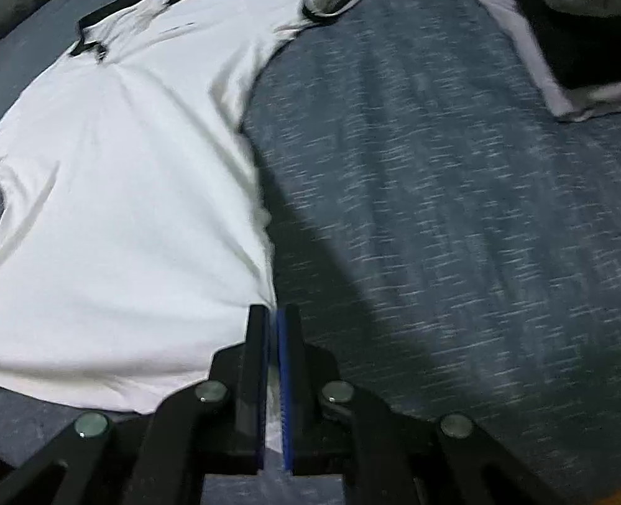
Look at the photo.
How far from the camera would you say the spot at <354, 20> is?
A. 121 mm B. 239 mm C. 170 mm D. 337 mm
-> D
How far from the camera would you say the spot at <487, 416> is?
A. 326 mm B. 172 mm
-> B
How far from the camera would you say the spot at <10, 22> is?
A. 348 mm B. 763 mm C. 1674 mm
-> B
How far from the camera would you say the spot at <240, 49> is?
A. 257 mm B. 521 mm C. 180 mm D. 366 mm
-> D
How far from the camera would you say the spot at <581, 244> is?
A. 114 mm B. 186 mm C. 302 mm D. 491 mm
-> B
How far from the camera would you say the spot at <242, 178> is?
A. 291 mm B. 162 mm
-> A
